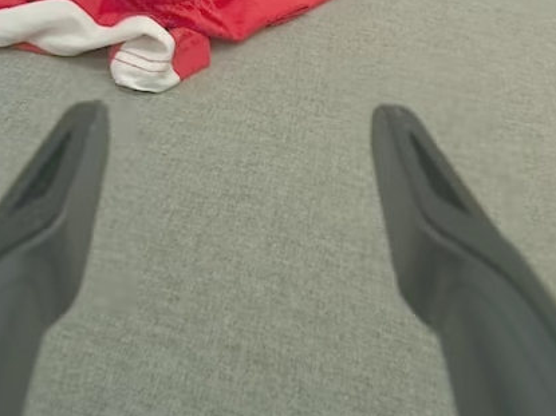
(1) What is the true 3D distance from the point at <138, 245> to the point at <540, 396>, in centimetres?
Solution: approx. 20.1 cm
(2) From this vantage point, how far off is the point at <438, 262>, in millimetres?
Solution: approx. 84 mm
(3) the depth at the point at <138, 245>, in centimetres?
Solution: approx. 25.4 cm
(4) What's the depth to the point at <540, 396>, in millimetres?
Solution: approx. 69 mm
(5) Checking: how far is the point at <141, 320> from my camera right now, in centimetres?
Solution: approx. 23.6 cm
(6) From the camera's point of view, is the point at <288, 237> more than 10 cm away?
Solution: yes
